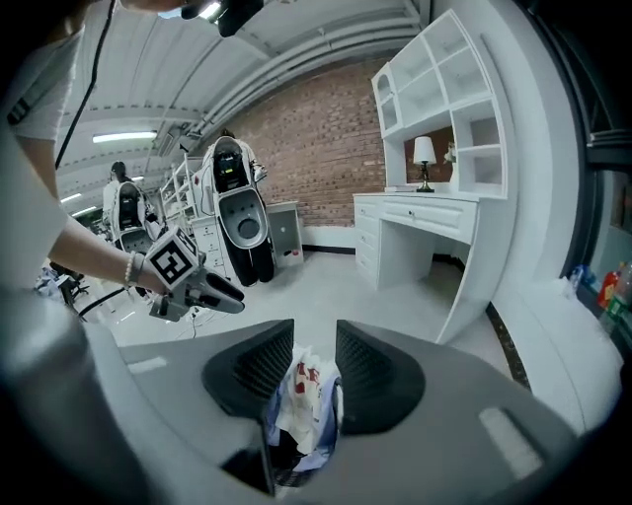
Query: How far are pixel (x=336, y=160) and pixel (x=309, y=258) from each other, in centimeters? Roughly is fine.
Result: Roughly 125 centimeters in a straight line.
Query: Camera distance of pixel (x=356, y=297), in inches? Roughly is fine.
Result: Roughly 43 inches from the viewpoint.
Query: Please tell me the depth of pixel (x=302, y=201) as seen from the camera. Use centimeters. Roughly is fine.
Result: That's 200 centimeters.
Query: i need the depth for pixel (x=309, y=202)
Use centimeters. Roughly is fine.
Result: Maybe 196 centimeters.
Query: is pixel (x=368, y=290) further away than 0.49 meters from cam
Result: yes
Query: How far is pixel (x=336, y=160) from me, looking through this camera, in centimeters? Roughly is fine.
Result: Roughly 162 centimeters.
